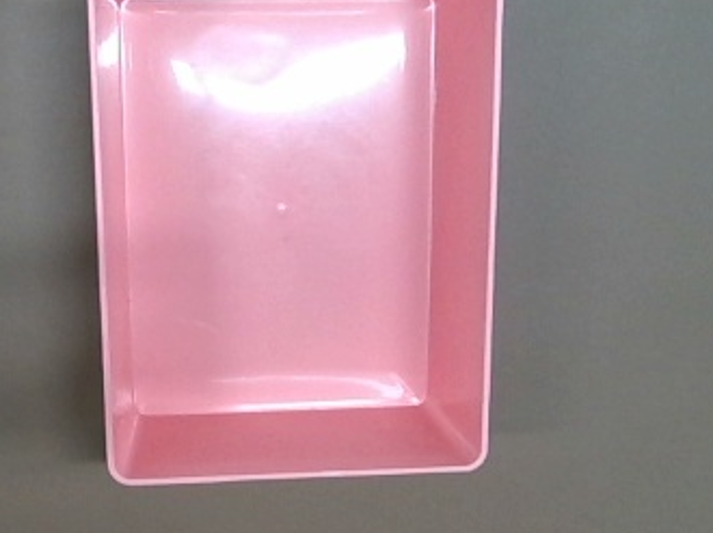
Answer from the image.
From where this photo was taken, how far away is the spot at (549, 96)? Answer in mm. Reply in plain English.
The distance from the camera to the spot at (549, 96) is 620 millimetres.
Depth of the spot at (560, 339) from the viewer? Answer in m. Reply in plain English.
Relative to the camera, the spot at (560, 339) sits at a depth of 0.654 metres.
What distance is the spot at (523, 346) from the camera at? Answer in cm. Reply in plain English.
Seen from the camera, the spot at (523, 346) lies at a depth of 64.9 centimetres.
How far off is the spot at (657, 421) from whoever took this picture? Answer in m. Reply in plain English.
The camera is separated from the spot at (657, 421) by 0.681 metres.
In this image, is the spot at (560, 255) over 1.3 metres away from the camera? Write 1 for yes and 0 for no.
0
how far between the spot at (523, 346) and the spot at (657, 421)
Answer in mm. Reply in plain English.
The vector from the spot at (523, 346) to the spot at (657, 421) has a length of 126 millimetres.
